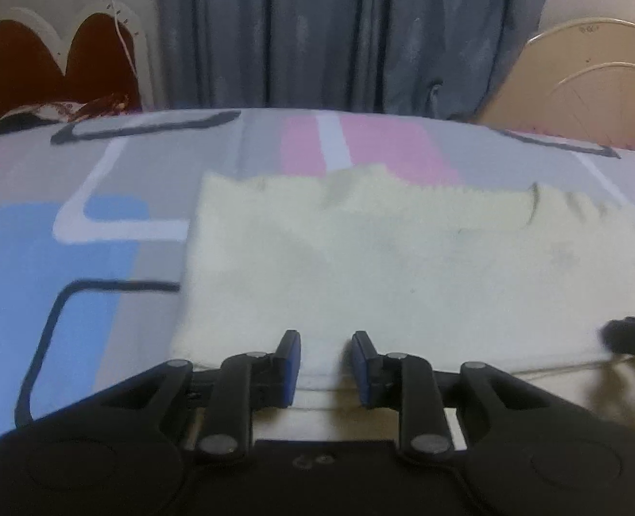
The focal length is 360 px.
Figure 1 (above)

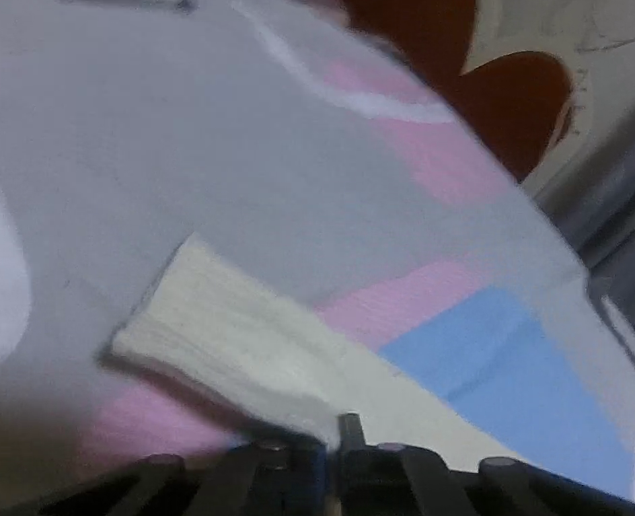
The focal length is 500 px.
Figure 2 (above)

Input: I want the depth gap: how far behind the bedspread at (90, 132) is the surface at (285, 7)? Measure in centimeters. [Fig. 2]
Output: 21.1
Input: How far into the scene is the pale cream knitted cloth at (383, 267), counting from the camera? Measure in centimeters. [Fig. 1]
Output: 20.4
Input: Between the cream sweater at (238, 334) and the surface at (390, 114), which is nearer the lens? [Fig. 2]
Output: cream sweater at (238, 334)
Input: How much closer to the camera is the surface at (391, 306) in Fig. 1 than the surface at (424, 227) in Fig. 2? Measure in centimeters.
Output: 9.4
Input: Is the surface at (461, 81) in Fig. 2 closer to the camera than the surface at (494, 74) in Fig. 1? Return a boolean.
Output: False
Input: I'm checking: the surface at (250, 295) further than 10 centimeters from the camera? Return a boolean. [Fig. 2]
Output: True
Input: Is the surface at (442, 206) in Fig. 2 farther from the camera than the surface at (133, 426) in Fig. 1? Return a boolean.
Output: True
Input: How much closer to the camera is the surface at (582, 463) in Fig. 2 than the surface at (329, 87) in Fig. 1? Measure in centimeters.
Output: 92.4
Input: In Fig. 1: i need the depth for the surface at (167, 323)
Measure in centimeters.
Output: 17.7
